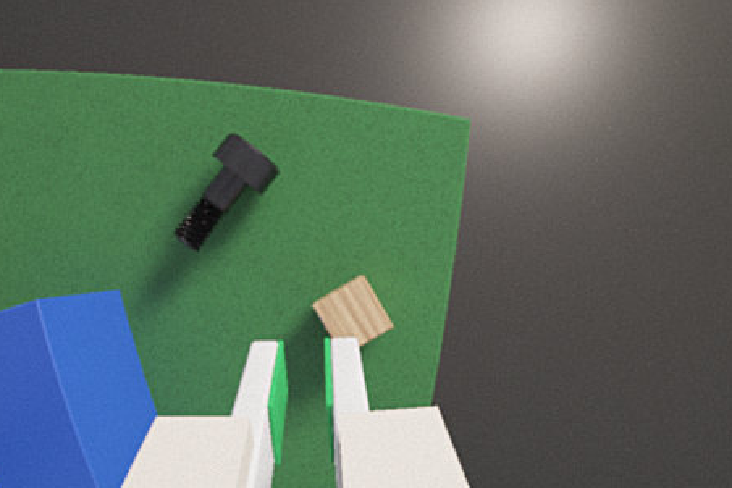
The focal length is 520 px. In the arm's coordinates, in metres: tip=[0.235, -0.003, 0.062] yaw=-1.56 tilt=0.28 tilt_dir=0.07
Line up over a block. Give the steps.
Block: pixel (353, 312)
Where the gripper would land: (322, 312)
Error right in the image ~ 0.016 m
Error up in the image ~ 0.000 m
Image right, in the arm's axes = (cos(yaw), sin(yaw)) = (cos(-1.56), sin(-1.56)) = (0.011, -1.000)
Image up, in the arm's axes = (-sin(yaw), cos(yaw)) = (1.000, 0.011)
Move = error right * image right + error up * image up = 0.016 * (0.011, -1.000) + 0.000 * (1.000, 0.011) = (0.000, -0.016) m
Goal = tip + move = (0.235, -0.003) + (0.000, -0.016) = (0.235, -0.019) m
Distance to move = sqrt(0.000**2 + (-0.016)**2) = 0.016 m
Lined up before moving (within 0.02 m)? 0.016 < 0.02, so yes
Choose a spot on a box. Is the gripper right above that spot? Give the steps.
Box: pixel (57, 408)
Where the gripper would land: (322, 312)
Error right in the image ~ -0.125 m
Error up in the image ~ -0.036 m
Image right, in the arm's axes = (cos(yaw), sin(yaw)) = (cos(-1.56), sin(-1.56)) = (0.011, -1.000)
Image up, in the arm's axes = (-sin(yaw), cos(yaw)) = (1.000, 0.011)
Move = error right * image right + error up * image up = -0.125 * (0.011, -1.000) + (-0.036) * (1.000, 0.011) = (-0.037, 0.125) m
Goal = tip + move = (0.235, -0.003) + (-0.037, 0.125) = (0.198, 0.122) m
Distance to move = sqrt((-0.037)**2 + 0.125**2) = 0.130 m
Lined up (within 0.02 m)? 0.130 >= 0.02, so no
